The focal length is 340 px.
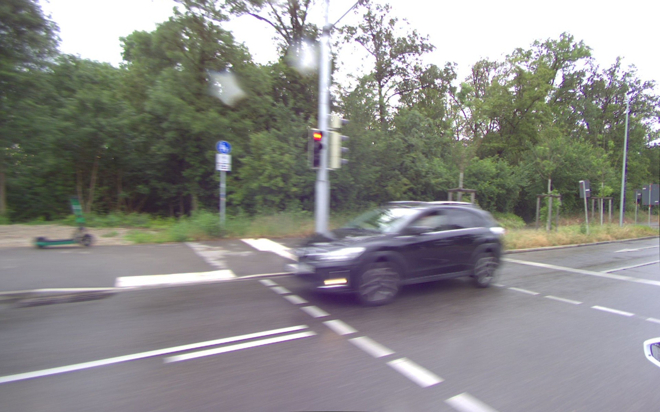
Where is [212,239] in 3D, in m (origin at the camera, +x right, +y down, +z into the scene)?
(-3.92, 0.96, 11.05)

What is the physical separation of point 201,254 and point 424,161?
15.0m

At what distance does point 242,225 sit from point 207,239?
1.44 meters

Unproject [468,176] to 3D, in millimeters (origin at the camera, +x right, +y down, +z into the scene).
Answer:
(9056, -2024, 22627)

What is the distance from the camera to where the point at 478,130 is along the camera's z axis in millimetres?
11955

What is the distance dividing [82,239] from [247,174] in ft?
22.8

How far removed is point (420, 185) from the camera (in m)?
20.2

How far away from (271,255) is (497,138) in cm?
2996

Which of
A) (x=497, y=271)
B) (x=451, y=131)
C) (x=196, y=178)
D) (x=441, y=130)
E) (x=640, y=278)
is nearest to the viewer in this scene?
(x=497, y=271)

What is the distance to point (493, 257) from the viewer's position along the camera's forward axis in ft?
21.9

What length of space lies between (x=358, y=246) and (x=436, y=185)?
54.4ft

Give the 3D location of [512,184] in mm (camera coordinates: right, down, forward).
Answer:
(13072, -1679, 24668)

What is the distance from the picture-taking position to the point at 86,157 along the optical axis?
613 inches

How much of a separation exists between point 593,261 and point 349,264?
8053mm

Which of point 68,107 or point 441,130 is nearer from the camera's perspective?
point 441,130

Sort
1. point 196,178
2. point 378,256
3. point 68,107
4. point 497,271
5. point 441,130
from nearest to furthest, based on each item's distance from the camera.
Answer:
point 378,256 → point 497,271 → point 441,130 → point 68,107 → point 196,178

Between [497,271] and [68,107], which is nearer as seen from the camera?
[497,271]

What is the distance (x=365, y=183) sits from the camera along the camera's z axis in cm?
1858

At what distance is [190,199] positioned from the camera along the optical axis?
1684cm

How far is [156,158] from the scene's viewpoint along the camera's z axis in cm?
1706

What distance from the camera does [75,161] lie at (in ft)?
48.2

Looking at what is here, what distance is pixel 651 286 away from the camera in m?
6.53
